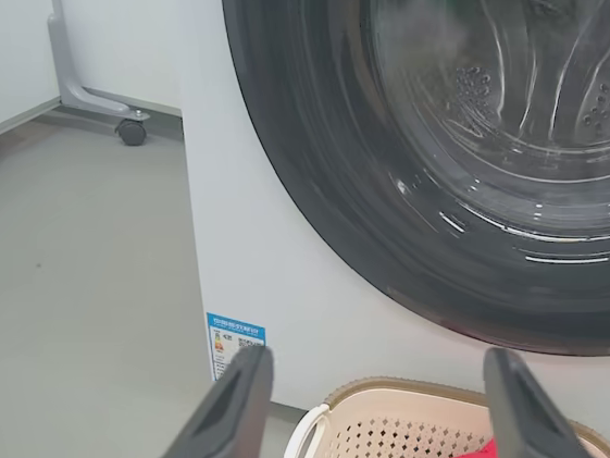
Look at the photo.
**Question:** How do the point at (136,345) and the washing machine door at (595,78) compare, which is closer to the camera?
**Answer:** the washing machine door at (595,78)

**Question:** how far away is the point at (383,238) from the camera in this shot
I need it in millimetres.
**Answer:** about 424 mm

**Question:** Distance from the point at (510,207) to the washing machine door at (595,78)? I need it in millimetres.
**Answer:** about 108 mm

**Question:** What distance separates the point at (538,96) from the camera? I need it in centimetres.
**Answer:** about 39.7 cm

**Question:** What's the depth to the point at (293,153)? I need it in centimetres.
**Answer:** about 42.3 cm

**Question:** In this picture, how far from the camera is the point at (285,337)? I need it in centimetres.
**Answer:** about 53.6 cm

